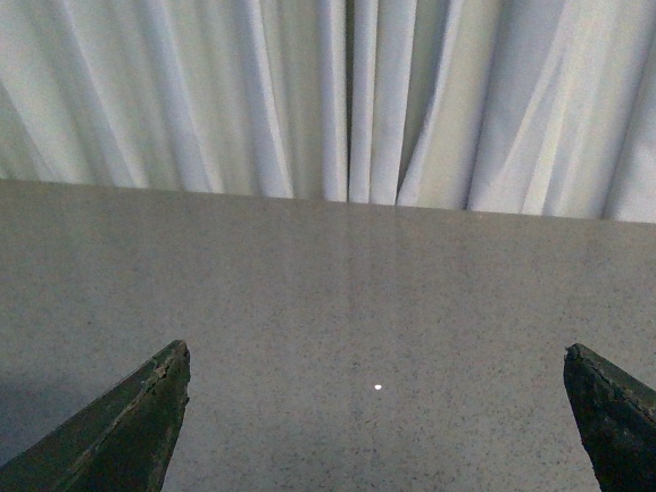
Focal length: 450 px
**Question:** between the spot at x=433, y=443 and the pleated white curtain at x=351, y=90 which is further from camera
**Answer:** The pleated white curtain at x=351, y=90.

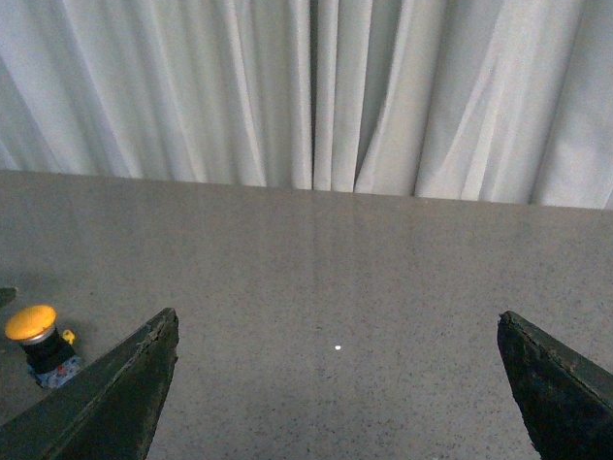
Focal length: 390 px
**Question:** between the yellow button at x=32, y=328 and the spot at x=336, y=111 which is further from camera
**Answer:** The spot at x=336, y=111.

